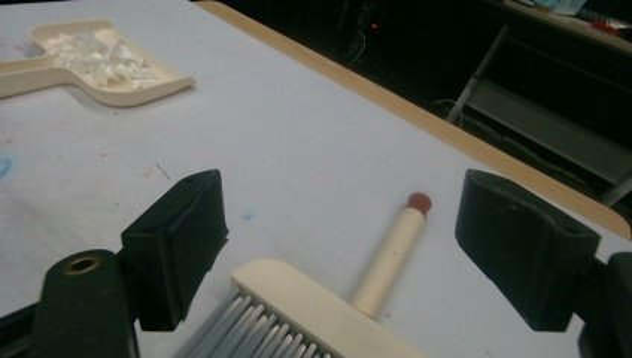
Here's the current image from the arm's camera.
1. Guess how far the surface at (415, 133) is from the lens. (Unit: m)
It's roughly 0.418 m from the lens.
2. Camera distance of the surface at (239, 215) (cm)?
26.4 cm or so.
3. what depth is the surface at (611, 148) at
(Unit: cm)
I'd say 134.2 cm.
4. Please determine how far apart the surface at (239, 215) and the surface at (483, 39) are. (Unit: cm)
Straight line: 156.7 cm.
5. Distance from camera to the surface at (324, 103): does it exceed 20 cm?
yes
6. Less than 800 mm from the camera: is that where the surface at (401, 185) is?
yes
